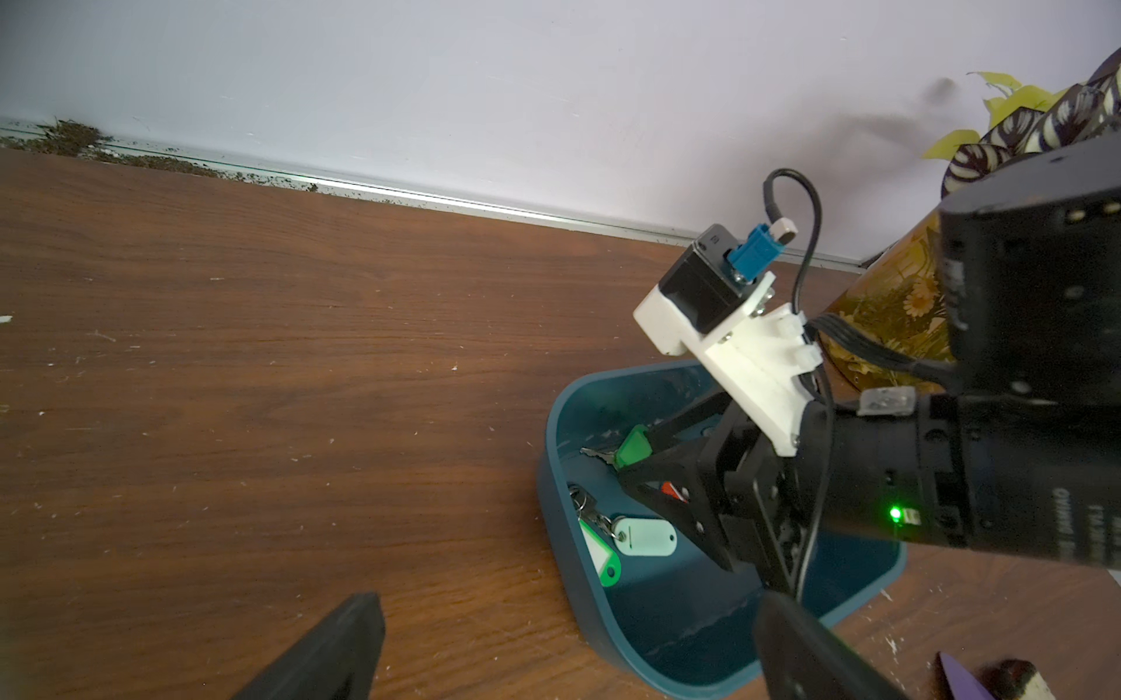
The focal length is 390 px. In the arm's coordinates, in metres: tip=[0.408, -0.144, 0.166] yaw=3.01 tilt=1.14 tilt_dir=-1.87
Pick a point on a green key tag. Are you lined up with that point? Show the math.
Green key tag: pixel (613, 572)
Spot straight below the gripper: (466, 652)
Gap right in the image ≈ 0.086 m
Gap up in the image ≈ 0.042 m
Image right, in the arm's axes = (cos(yaw), sin(yaw)) = (cos(3.01), sin(3.01)) = (-0.991, 0.131)
Image up, in the arm's axes = (-sin(yaw), cos(yaw)) = (-0.131, -0.991)
Move = gap right × image right + gap up × image up = 0.086 × (-0.991, 0.131) + 0.042 × (-0.131, -0.991) = (-0.091, -0.030) m
Target = tip + move = (0.408, -0.144) + (-0.091, -0.030) = (0.317, -0.174) m
Length of the move = √((-0.091)² + (-0.030)²) = 0.096 m
Lined up (within 0.02 m)? 0.096 ≥ 0.02, so no
